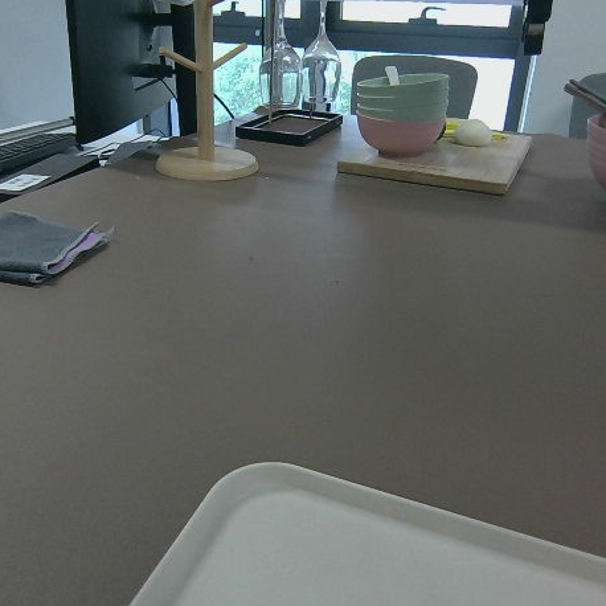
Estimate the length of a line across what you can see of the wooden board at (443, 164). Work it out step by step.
Real span ~ 26.4 cm
Edges: (338, 164), (520, 164)
Span in pixels = 520 - 338 = 182 px
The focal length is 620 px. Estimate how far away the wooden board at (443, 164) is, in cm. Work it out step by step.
Distance = focal length * real span / span in pixels = 620 * 26.4 / 182 = 89.9 cm
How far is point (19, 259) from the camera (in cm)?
56.1
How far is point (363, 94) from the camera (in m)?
0.89
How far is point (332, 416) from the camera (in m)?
0.39
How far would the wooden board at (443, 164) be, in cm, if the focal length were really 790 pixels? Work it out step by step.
Distance = focal length * real span / span in pixels = 790 * 26.4 / 182 = 114.6 cm
